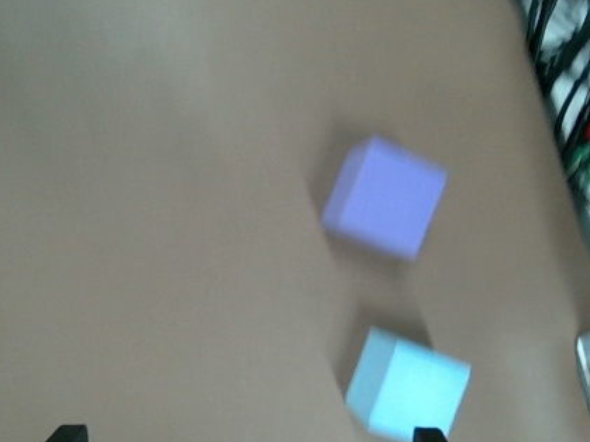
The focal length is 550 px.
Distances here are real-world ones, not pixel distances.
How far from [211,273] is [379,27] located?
23.4cm

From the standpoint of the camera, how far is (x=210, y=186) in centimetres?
41.3

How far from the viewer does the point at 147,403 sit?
40.0cm

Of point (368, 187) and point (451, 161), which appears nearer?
point (368, 187)

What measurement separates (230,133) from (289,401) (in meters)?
0.21

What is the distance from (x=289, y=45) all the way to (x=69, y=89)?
0.547 feet

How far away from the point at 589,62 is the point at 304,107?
9.87 inches

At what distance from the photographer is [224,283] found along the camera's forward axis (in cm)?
41.3

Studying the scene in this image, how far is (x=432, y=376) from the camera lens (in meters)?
0.38

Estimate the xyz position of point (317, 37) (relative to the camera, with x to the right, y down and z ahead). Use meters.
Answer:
(0.017, -0.142, 0.432)

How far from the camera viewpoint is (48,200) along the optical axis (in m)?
0.39

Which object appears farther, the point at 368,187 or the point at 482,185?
the point at 482,185

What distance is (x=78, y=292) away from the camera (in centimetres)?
39.4

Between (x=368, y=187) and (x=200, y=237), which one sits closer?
(x=368, y=187)

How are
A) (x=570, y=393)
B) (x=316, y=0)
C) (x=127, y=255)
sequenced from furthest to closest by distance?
(x=570, y=393) > (x=316, y=0) > (x=127, y=255)

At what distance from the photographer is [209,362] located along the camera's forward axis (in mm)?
409

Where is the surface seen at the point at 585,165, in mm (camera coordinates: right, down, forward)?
(245, -47, 467)

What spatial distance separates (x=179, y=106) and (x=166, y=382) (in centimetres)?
20.7

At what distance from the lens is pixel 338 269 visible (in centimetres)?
42.9

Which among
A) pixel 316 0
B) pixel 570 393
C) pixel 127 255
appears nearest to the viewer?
pixel 127 255

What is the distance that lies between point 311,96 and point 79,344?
0.26m

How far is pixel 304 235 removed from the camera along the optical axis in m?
0.42

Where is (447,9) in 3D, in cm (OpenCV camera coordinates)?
(12.3, -17.1, 45.1)
